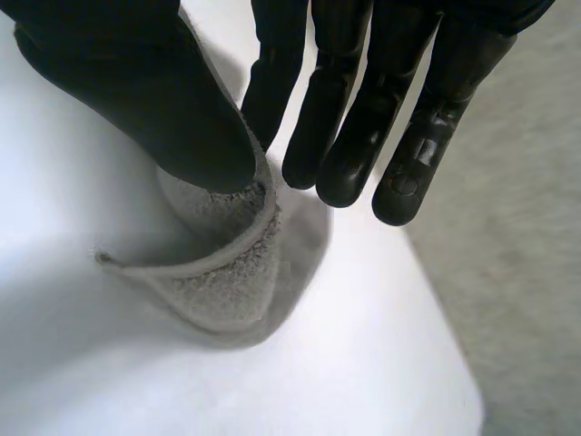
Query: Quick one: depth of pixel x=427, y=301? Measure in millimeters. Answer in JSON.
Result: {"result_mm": 686}
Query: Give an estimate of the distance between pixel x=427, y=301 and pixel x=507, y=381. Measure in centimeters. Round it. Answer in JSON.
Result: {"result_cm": 21}
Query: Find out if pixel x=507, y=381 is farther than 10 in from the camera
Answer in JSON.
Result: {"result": true}
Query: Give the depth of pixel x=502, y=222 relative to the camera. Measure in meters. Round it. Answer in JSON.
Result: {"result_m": 0.63}
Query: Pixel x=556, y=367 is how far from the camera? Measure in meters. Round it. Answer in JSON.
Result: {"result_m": 0.62}
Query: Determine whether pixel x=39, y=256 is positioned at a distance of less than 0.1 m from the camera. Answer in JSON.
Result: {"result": false}
